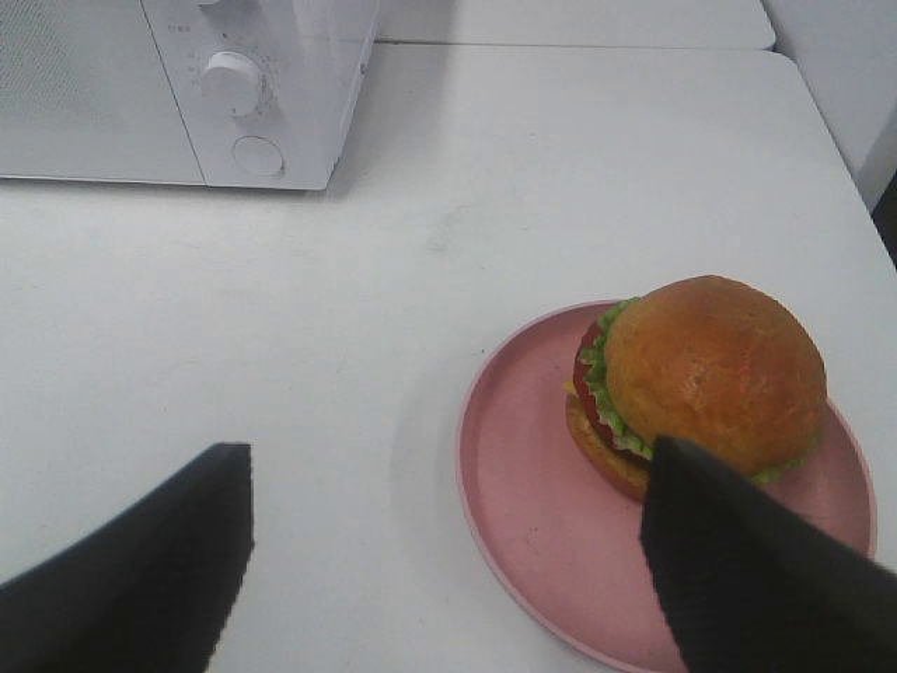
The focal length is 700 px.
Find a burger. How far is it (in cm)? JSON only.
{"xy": [701, 372], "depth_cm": 31.0}
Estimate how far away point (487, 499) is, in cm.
37.6
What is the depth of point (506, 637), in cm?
33.5
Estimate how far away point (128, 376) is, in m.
0.436
